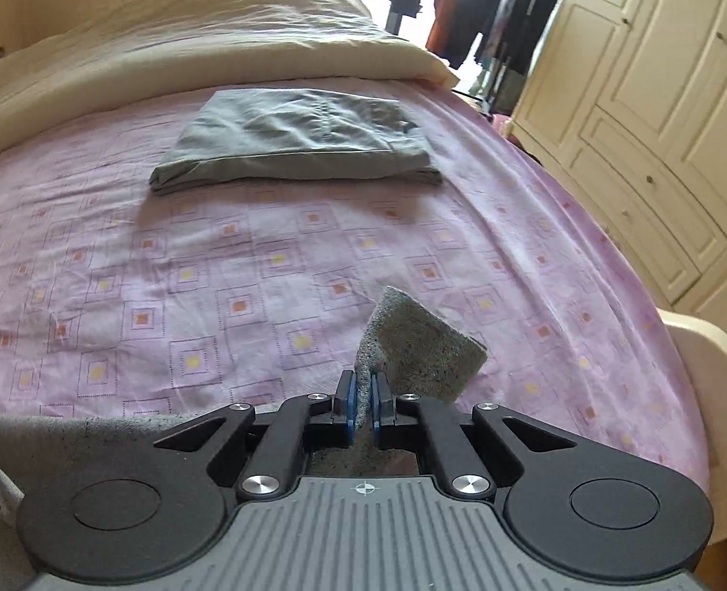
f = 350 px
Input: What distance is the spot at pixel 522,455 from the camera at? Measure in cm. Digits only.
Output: 6.2
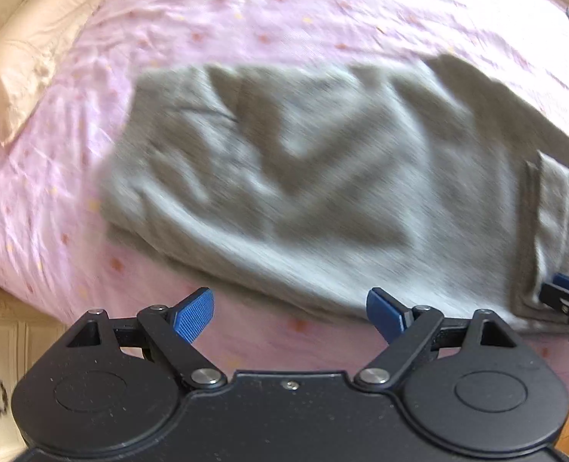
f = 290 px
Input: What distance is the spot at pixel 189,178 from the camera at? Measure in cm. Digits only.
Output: 19.7
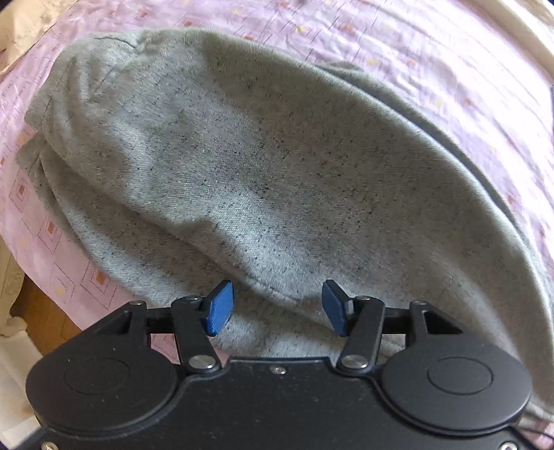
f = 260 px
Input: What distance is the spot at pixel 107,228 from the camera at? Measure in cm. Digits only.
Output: 14.1
